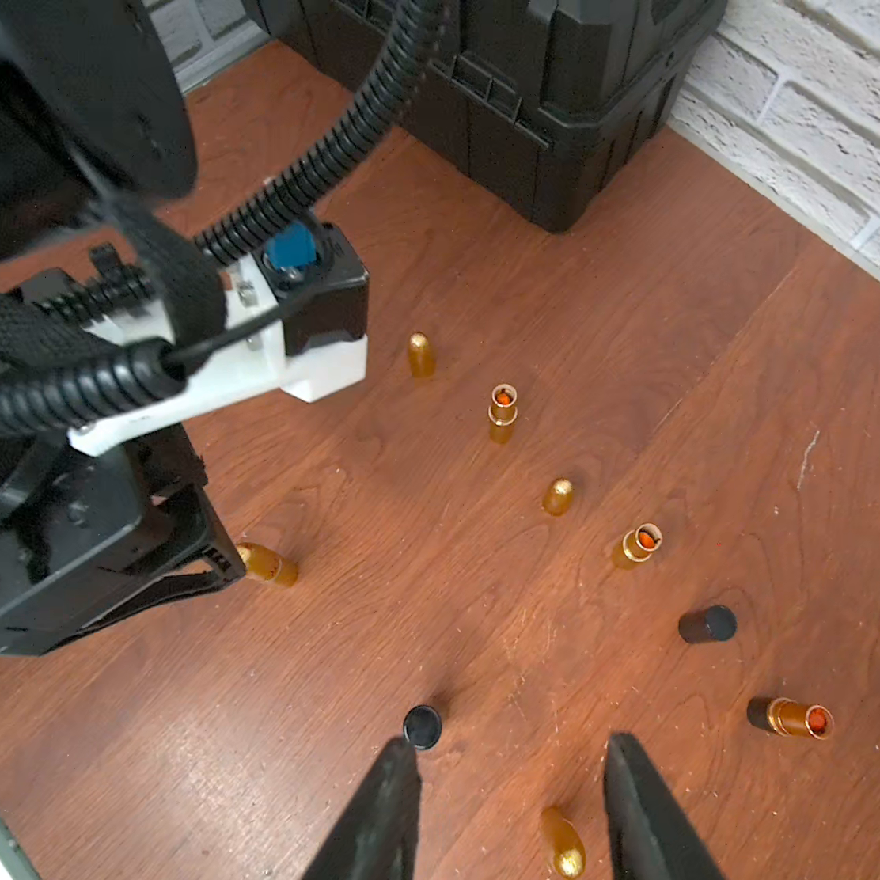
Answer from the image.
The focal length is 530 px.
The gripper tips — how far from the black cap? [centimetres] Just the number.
25.7
